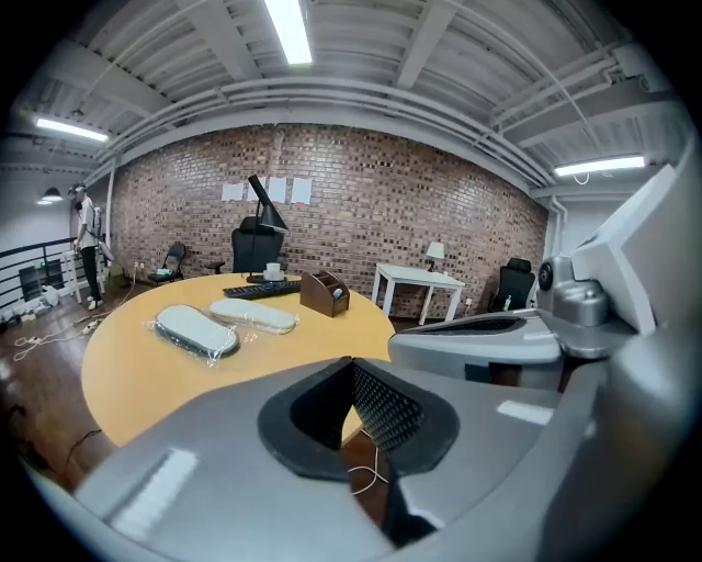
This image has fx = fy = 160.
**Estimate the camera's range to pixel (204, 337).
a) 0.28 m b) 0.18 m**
a

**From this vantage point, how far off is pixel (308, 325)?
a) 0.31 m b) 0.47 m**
b

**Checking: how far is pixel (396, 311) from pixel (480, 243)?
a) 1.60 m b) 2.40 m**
a

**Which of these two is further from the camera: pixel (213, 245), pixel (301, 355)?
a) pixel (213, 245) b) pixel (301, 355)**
a

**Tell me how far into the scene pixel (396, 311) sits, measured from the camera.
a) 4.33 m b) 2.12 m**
b

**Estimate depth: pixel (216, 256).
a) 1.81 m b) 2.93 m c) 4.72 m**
a

